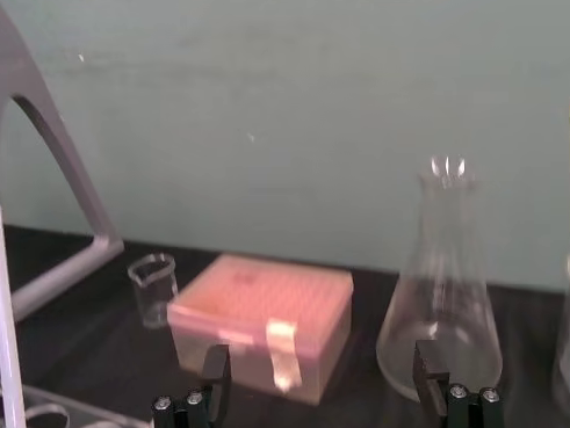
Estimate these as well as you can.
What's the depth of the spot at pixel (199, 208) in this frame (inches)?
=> 33.0 inches.
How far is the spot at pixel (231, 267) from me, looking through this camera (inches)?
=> 14.8 inches.
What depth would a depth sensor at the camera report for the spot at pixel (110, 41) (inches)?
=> 30.0 inches.
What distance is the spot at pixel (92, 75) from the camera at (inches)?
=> 31.7 inches.
